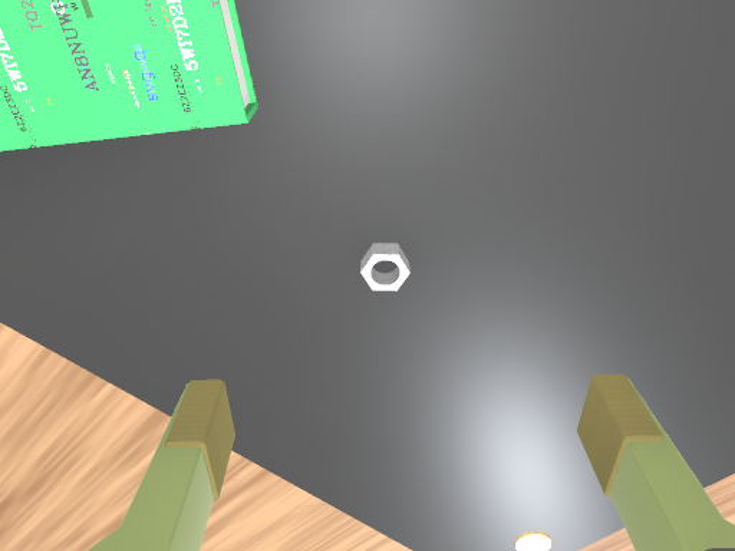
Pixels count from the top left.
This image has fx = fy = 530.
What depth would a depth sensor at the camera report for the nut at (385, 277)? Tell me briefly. 20.6 centimetres or so.
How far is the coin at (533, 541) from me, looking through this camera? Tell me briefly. The camera is 30.1 centimetres from the coin at (533, 541).
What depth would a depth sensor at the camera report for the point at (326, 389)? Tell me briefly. About 24.2 centimetres.
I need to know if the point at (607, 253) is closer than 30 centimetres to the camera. Yep.
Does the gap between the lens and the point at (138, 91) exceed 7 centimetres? Yep.
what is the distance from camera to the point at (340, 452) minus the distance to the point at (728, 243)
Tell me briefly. Estimated 6.5 centimetres.
